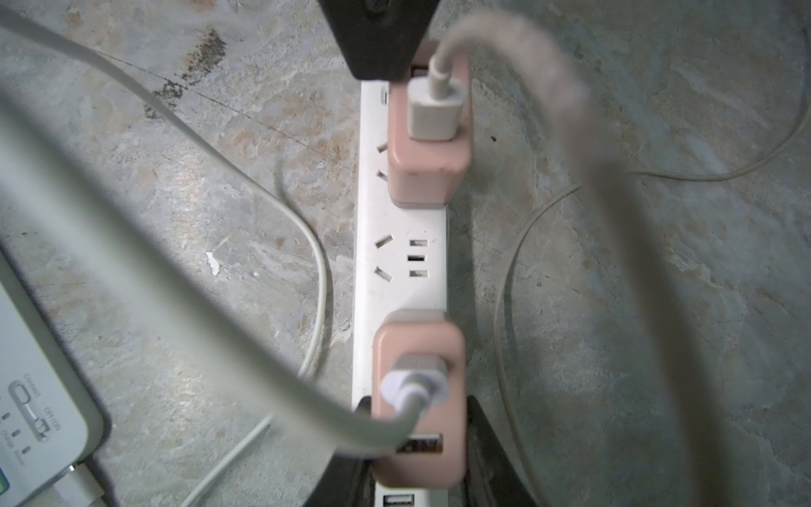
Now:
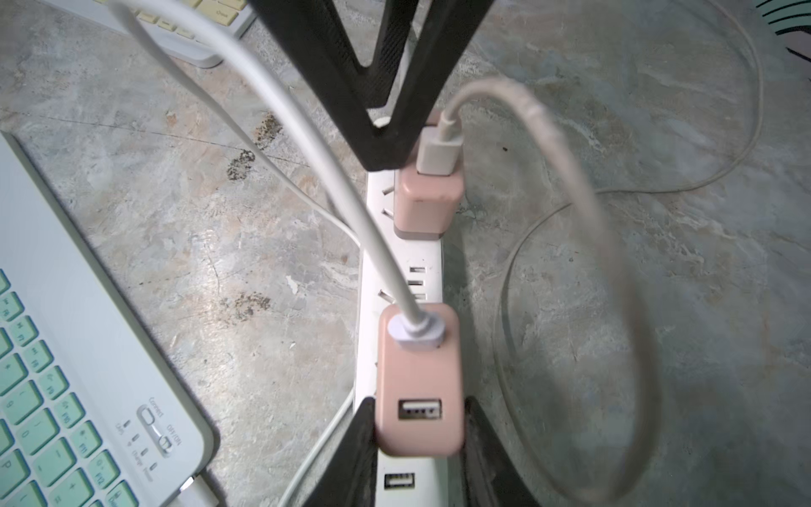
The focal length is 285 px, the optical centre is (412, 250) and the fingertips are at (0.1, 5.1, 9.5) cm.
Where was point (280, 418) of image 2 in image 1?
[183, 412]
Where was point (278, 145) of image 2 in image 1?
[213, 82]
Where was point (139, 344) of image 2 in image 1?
[16, 308]
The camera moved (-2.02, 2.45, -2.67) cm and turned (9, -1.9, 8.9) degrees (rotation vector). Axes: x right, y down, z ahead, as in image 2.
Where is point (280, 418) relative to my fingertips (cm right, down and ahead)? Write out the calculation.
Match in image 1: (183, 412)
Lens distortion: small
Corrected for the turn = (183, 412) rotated by (-9, 1.9, -8.9) degrees = (205, 510)
Shift in y = 510 - 418 = 92 px
Pixels from centre = 510 - 250 = 260 px
Depth = (focal length × move down - pixels from centre × move ahead) / shift = (285 × 2.45 - 260 × (-2.67)) / 92 = (698.25 - (-694.2)) / 92 = 1392.45 / 92 = 15.1 cm
Right of the camera ≈ -7.1 cm
Down from the camera ≈ 8.3 cm
From the fingertips = (right, down, depth) - fingertips = (-7.1, 8.3, 15.1) - (0.1, 5.1, 9.5) = (-7.2, 3.2, 5.6) cm
Would the fingertips close on that exact spot? no
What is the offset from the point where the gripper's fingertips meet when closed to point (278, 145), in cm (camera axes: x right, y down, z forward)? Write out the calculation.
Match in image 1: (213, 82)
Lens distortion: small
Corrected for the turn = (213, 82) rotated by (-9, 1.9, -8.9) degrees = (221, 169)
Shift in x = 221 - 278 = -57 px
Pixels from centre = 221 - 412 = -191 px
Depth = (focal length × move right - pixels from centre × move ahead) / shift = (285 × (-2.02) - (-191) × (-2.67)) / (-57) = (-575.7 - 509.97) / (-57) = -1085.67 / (-57) = 19.0 cm
Right of the camera ≈ -9.1 cm
Down from the camera ≈ -6.6 cm
From the fingertips = (right, down, depth) - fingertips = (-9.1, -6.6, 19.0) - (0.1, 5.1, 9.5) = (-9.2, -11.7, 9.5) cm
Would the fingertips close on that exact spot? no
